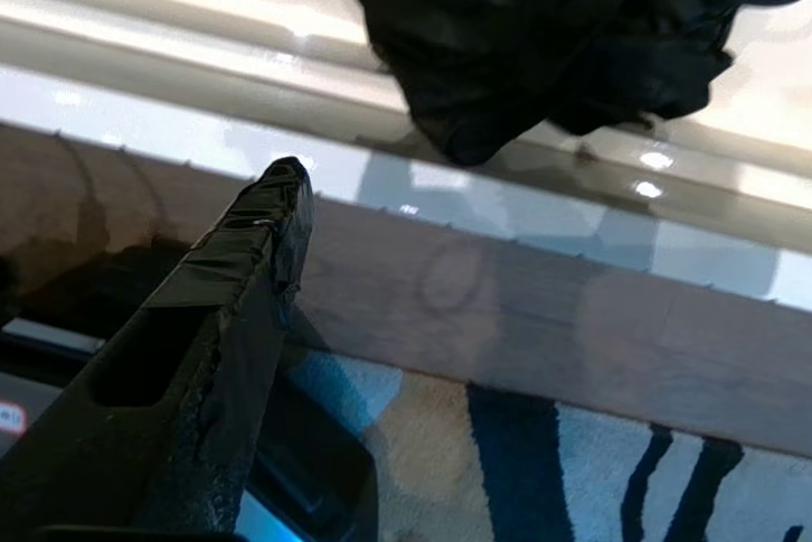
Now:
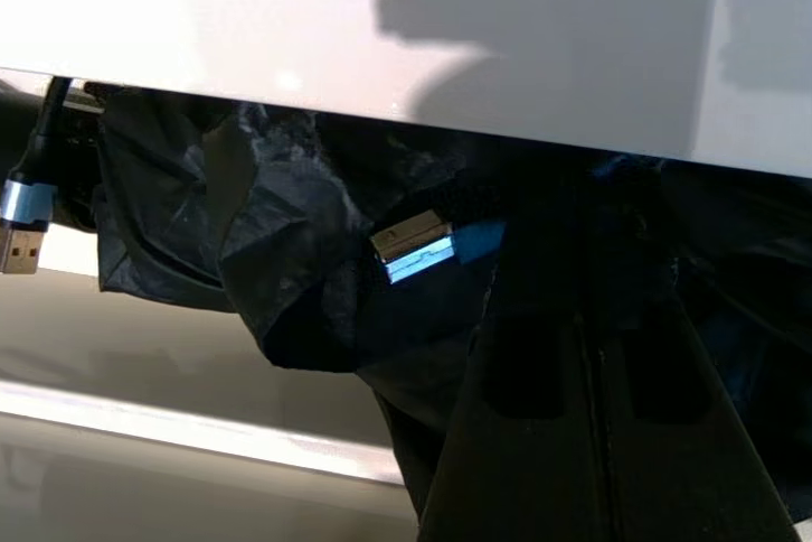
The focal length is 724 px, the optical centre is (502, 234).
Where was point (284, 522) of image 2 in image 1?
[299, 104]
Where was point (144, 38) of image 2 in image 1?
out of view
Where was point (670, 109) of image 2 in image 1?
out of view
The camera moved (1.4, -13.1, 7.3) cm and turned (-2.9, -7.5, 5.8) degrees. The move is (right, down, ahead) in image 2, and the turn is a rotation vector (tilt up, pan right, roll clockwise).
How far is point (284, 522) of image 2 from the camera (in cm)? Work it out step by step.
Same point in image 1: (299, 104)
Lens distortion: small
Without the rotation = (299, 104) rotated by (2.9, 7.5, -5.8) degrees = (383, 86)
Disparity in y = 86 - 522 = -436 px
Pixels from centre = 86 - 234 = -148 px
Depth = (focal length * move down - pixels from centre * move ahead) / disparity = (724 * (-13.1) - (-148) * 7.3) / (-436) = (-9484.4 - (-1080.4)) / (-436) = -8404 / (-436) = 19.3 cm
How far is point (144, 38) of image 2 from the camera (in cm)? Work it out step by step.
Same point in image 1: out of view, so can't triangulate
Estimated depth ~ 9.5 cm
